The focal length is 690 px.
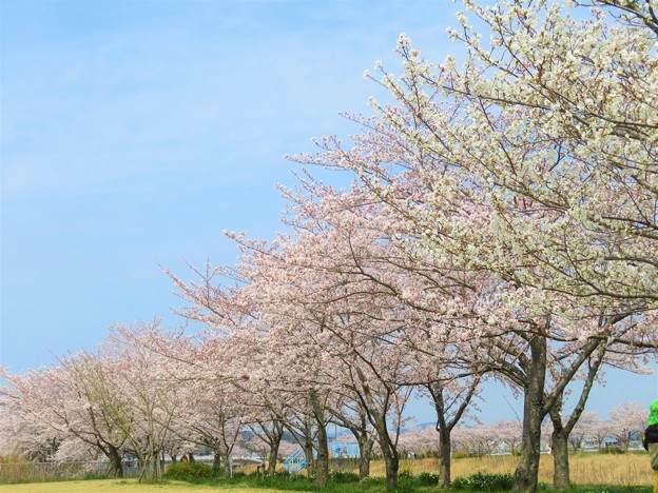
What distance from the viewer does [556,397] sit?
13.6 metres

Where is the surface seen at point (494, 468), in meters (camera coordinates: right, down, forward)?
(6.85, 9.21, 28.52)

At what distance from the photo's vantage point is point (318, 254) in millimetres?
15398

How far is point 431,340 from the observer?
44.2ft

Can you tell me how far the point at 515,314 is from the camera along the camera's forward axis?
11.1m

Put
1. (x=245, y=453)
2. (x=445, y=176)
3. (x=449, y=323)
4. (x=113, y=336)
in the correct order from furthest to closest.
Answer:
(x=245, y=453)
(x=113, y=336)
(x=449, y=323)
(x=445, y=176)

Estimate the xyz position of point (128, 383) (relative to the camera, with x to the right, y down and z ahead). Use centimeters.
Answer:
(-1032, 707, 3528)

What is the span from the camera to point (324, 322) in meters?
16.6

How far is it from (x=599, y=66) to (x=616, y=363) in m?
14.9

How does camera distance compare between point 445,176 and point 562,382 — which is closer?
point 445,176

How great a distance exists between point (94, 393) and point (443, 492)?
20.1 metres

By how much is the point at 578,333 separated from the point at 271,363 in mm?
11081

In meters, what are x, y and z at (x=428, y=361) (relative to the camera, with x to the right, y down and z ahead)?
(2.26, 2.62, 15.56)

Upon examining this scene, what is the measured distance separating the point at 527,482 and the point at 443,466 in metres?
6.52

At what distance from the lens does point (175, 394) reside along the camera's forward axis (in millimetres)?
30562

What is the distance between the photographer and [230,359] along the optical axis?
21.5m

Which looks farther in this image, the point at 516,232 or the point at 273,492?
the point at 273,492

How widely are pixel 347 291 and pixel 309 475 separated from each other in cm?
1489

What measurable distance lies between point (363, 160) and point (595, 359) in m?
8.57

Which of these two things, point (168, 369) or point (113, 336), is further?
point (113, 336)

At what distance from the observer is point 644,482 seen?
1869 cm

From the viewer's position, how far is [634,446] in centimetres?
5519

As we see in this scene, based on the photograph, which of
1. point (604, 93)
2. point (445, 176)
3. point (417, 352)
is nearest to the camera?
point (604, 93)
